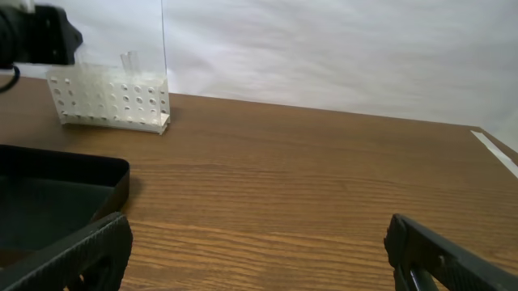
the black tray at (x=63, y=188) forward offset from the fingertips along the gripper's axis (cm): 19
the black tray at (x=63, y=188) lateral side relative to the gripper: left
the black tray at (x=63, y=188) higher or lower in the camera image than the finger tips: higher
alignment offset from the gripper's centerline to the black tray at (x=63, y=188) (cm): left 25 / down 13
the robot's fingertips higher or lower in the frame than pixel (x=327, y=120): lower
